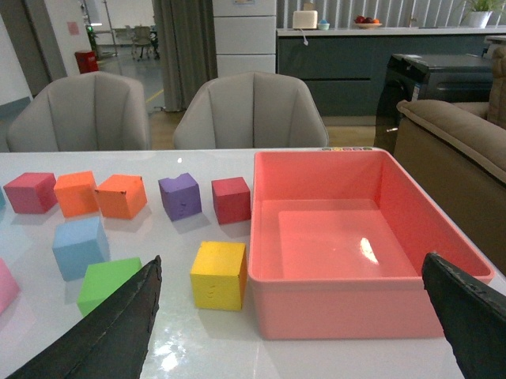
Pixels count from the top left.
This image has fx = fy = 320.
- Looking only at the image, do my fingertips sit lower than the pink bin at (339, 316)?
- no
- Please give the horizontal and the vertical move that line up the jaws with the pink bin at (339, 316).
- right by 8.4 centimetres, down by 21.3 centimetres
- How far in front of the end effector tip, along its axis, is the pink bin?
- 14.9 centimetres
